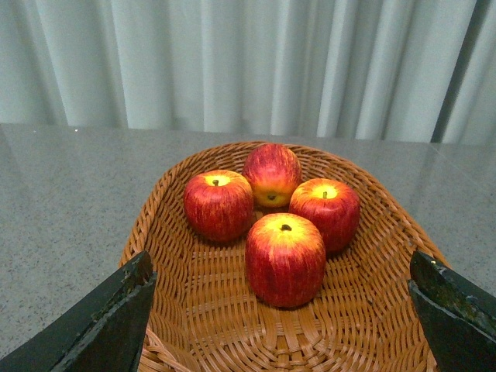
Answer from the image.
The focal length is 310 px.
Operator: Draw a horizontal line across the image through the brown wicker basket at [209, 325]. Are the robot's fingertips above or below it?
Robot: above
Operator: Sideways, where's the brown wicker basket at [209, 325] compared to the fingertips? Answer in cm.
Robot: left by 3.8 centimetres
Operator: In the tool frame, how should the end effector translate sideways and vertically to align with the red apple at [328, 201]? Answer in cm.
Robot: right by 6.5 centimetres, down by 8.1 centimetres
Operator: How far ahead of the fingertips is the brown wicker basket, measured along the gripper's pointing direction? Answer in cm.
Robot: approximately 7.7 centimetres
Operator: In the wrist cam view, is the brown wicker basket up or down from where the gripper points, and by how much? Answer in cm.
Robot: down by 14.0 centimetres
